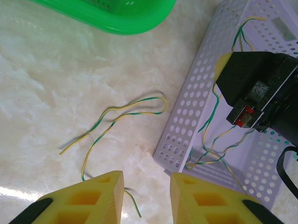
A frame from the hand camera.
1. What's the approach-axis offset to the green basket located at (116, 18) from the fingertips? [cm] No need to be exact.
11 centimetres
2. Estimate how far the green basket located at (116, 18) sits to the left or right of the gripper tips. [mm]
left 28 millimetres
